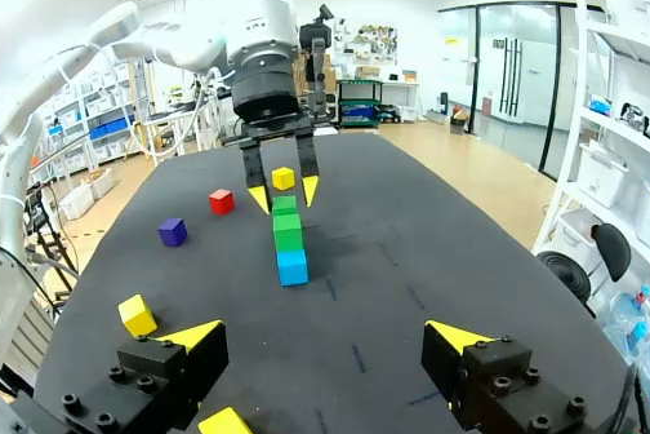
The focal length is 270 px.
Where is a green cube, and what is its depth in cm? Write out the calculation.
Location: (288, 229)
Edge pixels: (285, 214), (290, 251)
Size in pixels = √((290 − 285)² + (251 − 214)²) = 37 px
Actual size ≈ 4.1 cm
Distance = focal length × actual size ÷ size in pixels = 270 × 4.1 ÷ 37 = 29.9 cm
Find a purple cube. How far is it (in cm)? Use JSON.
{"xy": [173, 229], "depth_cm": 33.7}
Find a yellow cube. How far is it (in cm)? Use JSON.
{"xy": [227, 433], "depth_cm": 13.2}
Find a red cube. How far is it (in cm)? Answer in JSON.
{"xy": [221, 200], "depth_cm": 41.0}
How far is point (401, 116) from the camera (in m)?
4.430
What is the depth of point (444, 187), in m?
0.502
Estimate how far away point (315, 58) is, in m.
2.244
